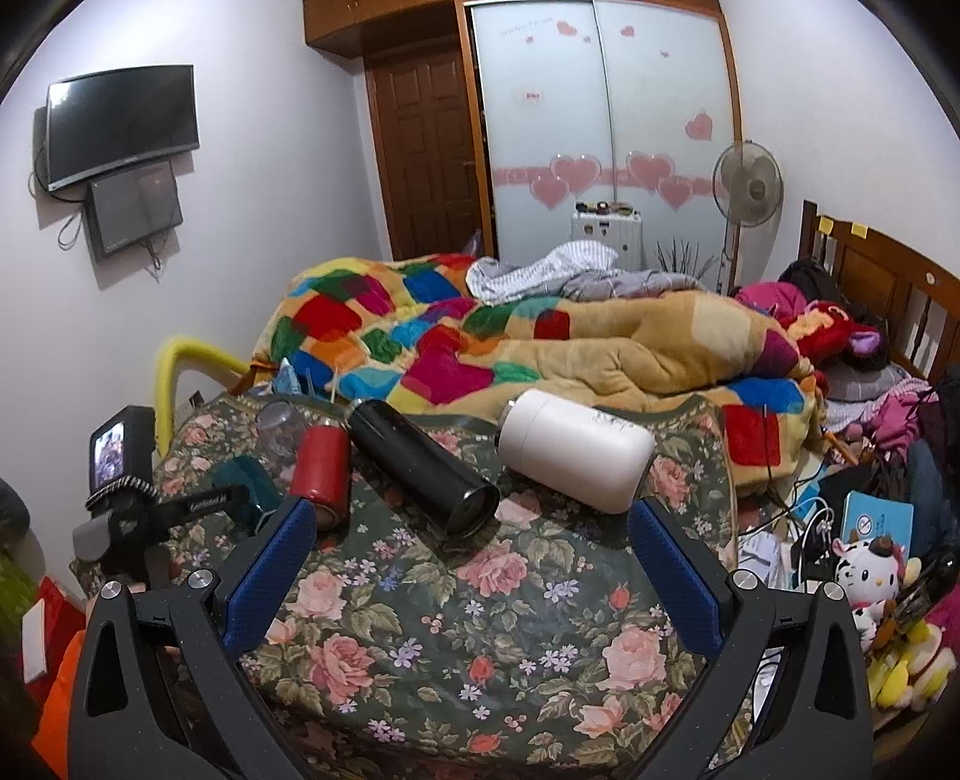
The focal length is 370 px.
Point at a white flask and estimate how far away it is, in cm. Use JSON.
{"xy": [594, 456], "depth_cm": 29.5}
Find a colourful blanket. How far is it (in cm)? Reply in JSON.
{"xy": [401, 334], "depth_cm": 91.2}
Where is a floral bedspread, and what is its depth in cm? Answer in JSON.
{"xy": [518, 648], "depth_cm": 23.8}
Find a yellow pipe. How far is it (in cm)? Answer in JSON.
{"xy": [181, 348], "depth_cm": 112.4}
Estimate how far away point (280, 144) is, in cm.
152.8
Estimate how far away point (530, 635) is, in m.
0.245
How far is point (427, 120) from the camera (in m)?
2.184
